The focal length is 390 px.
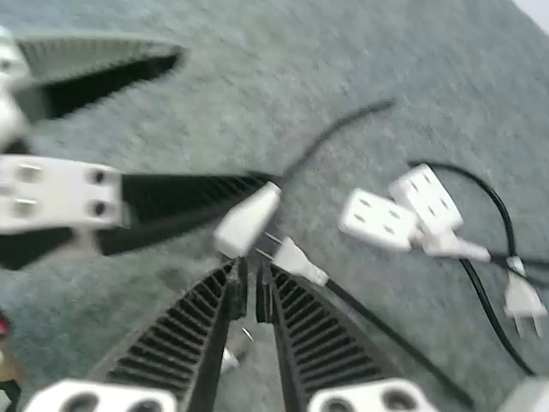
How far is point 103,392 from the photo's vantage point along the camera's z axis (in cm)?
7.1

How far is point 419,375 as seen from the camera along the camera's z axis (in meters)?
0.256

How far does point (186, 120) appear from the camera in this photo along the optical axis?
292 mm

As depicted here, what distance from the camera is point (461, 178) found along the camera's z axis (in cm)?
30.4

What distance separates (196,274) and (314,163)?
118 millimetres

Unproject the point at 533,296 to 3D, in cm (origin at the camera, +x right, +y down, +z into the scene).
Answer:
(17.0, 6.1, 26.5)

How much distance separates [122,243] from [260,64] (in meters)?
0.225

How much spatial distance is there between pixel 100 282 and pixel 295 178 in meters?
0.149

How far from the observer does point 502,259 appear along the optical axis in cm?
28.3

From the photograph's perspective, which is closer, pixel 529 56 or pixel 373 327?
pixel 373 327

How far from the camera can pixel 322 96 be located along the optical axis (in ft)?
1.027

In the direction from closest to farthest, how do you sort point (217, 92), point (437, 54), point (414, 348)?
point (414, 348) < point (217, 92) < point (437, 54)

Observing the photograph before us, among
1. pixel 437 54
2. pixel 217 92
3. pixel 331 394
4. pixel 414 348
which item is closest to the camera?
pixel 331 394

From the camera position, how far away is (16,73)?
0.435ft

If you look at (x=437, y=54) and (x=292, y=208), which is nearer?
(x=292, y=208)

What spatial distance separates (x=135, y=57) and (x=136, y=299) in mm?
155

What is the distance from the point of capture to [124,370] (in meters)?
0.079

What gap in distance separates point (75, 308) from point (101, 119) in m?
0.133

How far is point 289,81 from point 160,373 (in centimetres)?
27.1

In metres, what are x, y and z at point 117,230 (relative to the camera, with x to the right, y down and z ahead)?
(-0.055, 0.008, 0.128)

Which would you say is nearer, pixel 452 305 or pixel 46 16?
pixel 452 305

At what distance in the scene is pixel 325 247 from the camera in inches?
10.79

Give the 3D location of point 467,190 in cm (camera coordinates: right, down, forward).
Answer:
(14.3, -1.3, 30.2)
